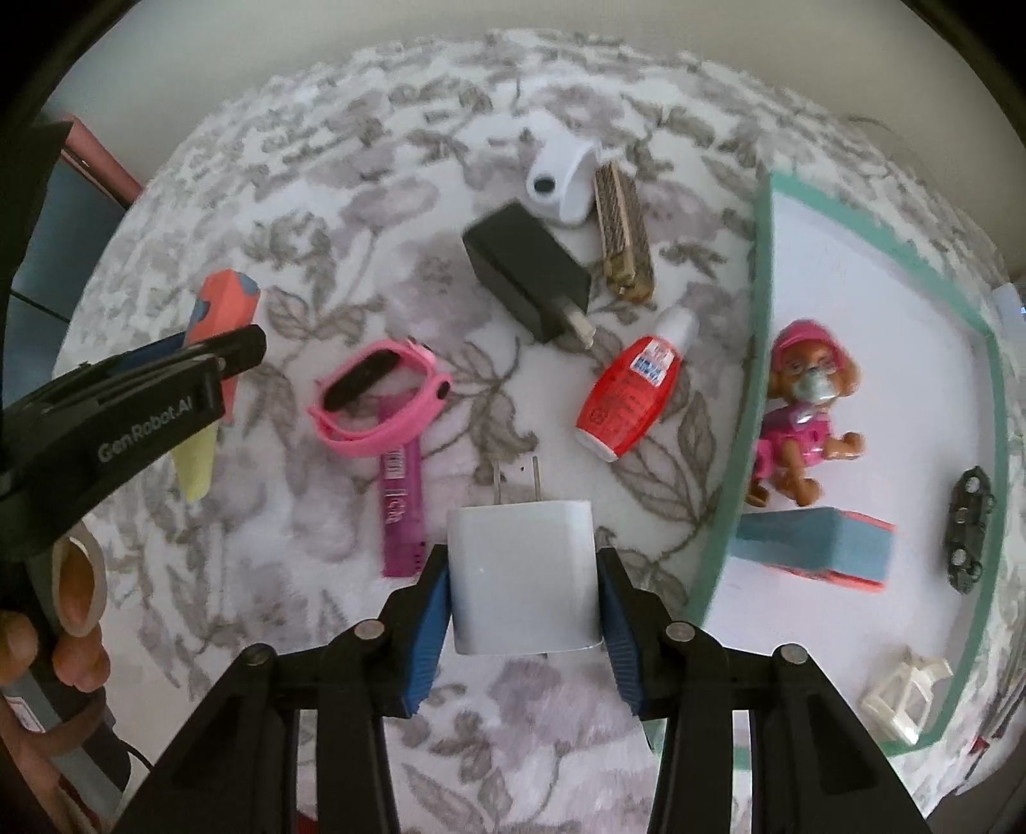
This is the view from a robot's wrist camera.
For the red glue bottle @ <632, 392>, the width is 2.6 centimetres.
Looking through the camera, the floral blanket @ <340, 183> is about 21.2 centimetres away.
Measured from the camera, the red glue bottle @ <632, 392> is 14.7 centimetres away.
